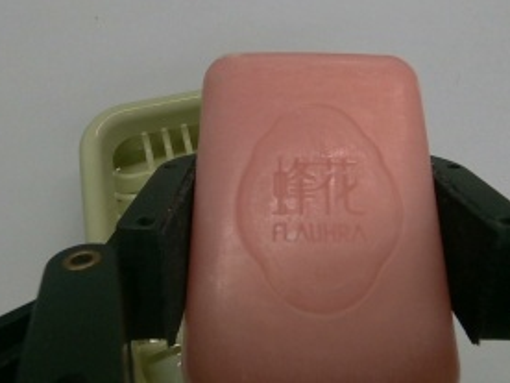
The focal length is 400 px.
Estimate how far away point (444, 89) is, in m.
0.223
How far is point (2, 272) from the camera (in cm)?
16.1
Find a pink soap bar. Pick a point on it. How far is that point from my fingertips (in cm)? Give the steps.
Where the fingertips would meet: pixel (300, 184), depth ≈ 11.2 cm
Pink soap bar: pixel (320, 298), depth ≈ 6.6 cm
Ahead = object depth - fingertip depth = 6.6 - 11.2 = -4.6 cm
Right of the fingertips ≈ -0.1 cm
Down from the fingertips ≈ 1.6 cm
Distance = sqrt(ahead^2 + right^2 + down^2) = sqrt((-4.6)^2 + (-0.1)^2 + 1.6^2) = 4.9 cm
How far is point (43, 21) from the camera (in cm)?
22.8
